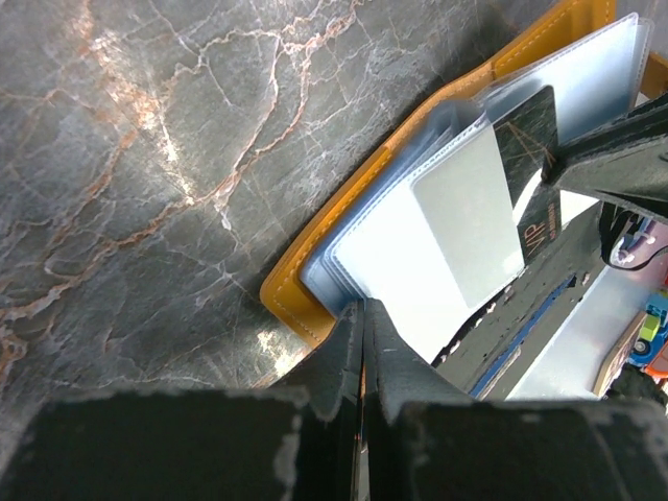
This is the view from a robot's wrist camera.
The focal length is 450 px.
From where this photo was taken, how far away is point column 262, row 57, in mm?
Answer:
101
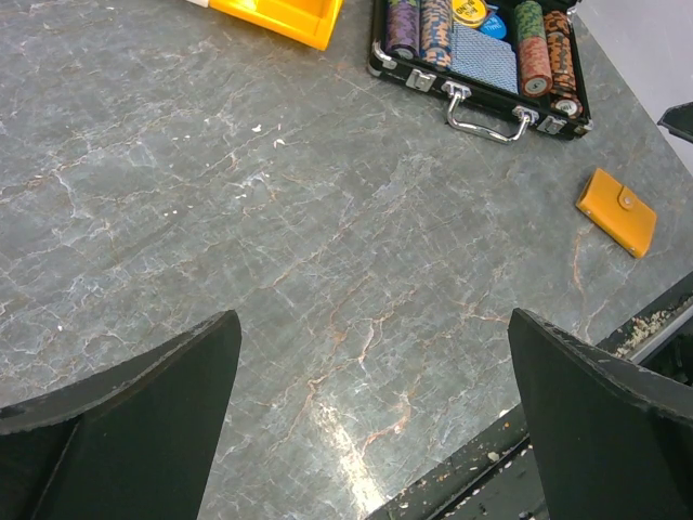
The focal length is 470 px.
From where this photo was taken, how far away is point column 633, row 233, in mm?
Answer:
556
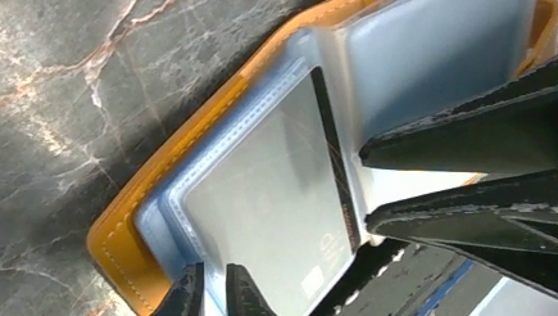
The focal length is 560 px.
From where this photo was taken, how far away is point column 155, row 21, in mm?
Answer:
125
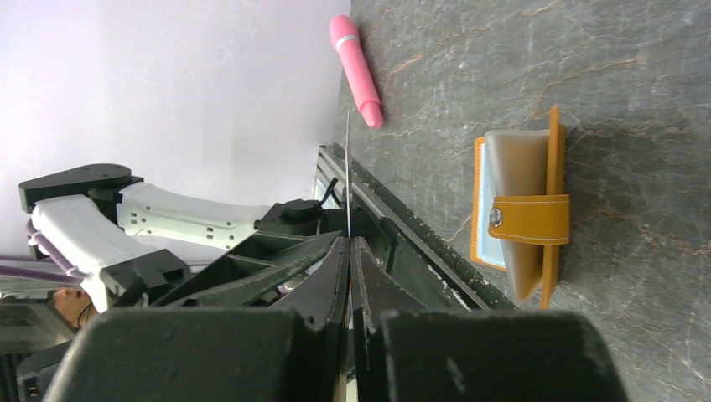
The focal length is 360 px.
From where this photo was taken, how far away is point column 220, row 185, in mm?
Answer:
745
